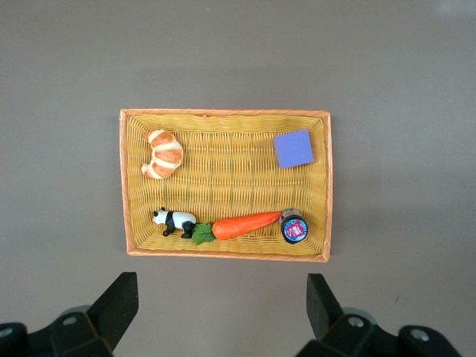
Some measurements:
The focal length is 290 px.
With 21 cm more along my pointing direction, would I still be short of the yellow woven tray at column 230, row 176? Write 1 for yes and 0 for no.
1
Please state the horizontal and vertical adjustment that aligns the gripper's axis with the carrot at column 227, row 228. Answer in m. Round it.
left 0.02, then down 0.07
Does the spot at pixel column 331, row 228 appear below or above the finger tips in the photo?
above
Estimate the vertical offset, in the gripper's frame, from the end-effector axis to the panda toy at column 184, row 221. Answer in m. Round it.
down 0.05
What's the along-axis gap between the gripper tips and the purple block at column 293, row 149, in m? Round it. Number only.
0.37
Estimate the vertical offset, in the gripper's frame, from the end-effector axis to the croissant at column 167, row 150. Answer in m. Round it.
up 0.09
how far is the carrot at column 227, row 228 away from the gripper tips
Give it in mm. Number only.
416
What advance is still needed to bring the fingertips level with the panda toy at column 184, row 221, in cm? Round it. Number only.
41
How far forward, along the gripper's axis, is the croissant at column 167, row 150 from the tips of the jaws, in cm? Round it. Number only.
40
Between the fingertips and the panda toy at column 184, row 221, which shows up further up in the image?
the panda toy at column 184, row 221
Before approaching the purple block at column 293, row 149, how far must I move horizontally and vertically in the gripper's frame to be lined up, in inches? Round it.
right 4, then up 4
